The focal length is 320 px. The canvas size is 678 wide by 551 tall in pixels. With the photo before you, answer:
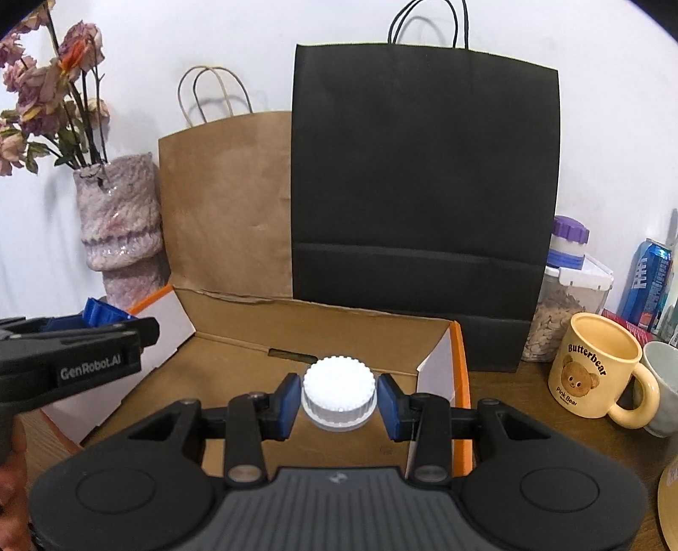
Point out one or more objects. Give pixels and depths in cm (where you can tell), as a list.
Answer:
- blue lid (103, 314): 16.0 cm
- yellow bear mug (593, 377): 21.8 cm
- seed jar (565, 293): 28.0 cm
- ribbed white cap (339, 393): 13.5 cm
- blue can (649, 284)
- box floor (235, 365): 32.7 cm

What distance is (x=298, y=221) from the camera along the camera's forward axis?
30.1 cm

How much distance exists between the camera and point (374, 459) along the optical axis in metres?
0.217

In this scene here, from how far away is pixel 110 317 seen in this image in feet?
0.528

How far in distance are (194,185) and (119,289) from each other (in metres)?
0.189

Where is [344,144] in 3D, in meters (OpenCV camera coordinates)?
(0.005, -0.119, 0.271)

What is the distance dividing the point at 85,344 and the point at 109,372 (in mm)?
20

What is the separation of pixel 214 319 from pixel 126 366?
0.249 metres

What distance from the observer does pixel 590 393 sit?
0.221m

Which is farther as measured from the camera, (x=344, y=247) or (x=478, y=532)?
(x=344, y=247)

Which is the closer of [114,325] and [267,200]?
[114,325]

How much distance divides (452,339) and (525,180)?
16.3 cm

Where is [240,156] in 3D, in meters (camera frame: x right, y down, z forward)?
(-0.114, -0.140, 0.337)

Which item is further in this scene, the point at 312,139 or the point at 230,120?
the point at 230,120

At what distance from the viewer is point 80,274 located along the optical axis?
0.534 metres

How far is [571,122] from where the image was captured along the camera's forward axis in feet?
0.992

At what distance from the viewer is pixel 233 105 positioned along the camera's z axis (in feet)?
1.223

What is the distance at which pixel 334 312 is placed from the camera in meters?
0.310
